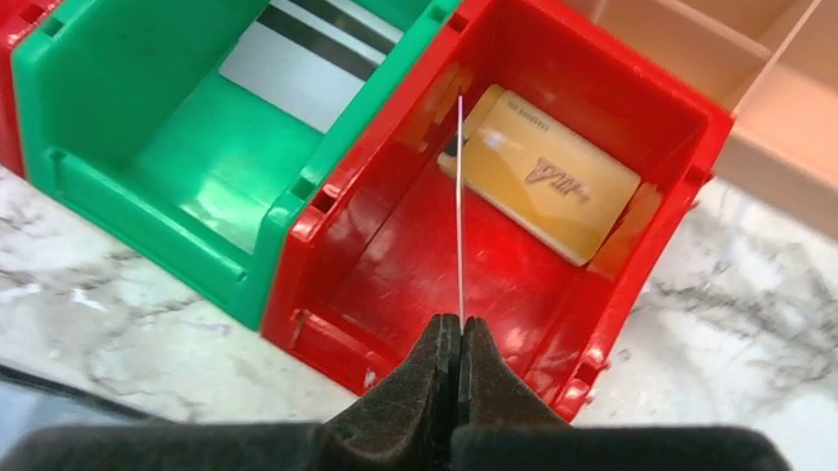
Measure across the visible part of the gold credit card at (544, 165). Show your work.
Real size ≈ 5.7 cm
Opposite edges: (510, 217), (568, 130)
Size in the image = sqrt((568 - 510)^2 + (217 - 130)^2) = 105 px
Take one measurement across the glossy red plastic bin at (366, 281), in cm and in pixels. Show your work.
Real size ≈ 11.7 cm
Opposite edges: (361, 136), (629, 307)
Size in the image = sqrt((629 - 361)^2 + (307 - 136)^2) = 318 px
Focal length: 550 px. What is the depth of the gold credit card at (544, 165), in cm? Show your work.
Distance from the camera = focal length * real size / size in the image = 550 * 5.7 / 105 = 29.9 cm
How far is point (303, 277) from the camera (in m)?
0.206
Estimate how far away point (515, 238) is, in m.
0.281
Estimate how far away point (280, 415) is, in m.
0.256
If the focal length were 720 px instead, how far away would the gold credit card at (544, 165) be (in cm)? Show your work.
Distance from the camera = focal length * real size / size in the image = 720 * 5.7 / 105 = 39.1 cm
